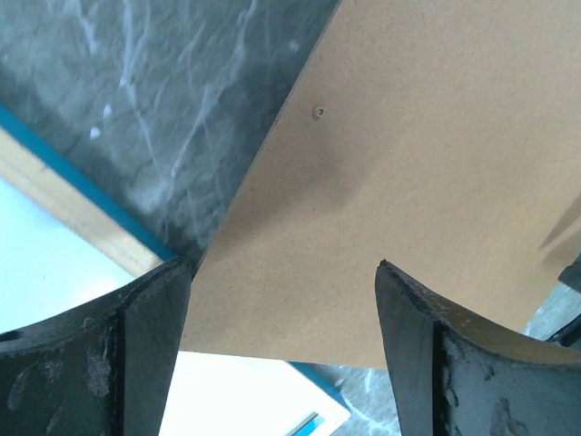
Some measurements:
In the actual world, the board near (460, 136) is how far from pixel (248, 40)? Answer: 4.8 in
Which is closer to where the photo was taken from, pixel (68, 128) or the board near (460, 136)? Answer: pixel (68, 128)
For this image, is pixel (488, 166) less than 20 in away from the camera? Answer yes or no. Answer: yes
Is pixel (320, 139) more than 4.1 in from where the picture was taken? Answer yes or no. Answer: yes
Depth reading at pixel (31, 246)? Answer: 6.8 in
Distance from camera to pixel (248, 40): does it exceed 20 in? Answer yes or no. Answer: no
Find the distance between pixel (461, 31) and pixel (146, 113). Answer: 6.0 in
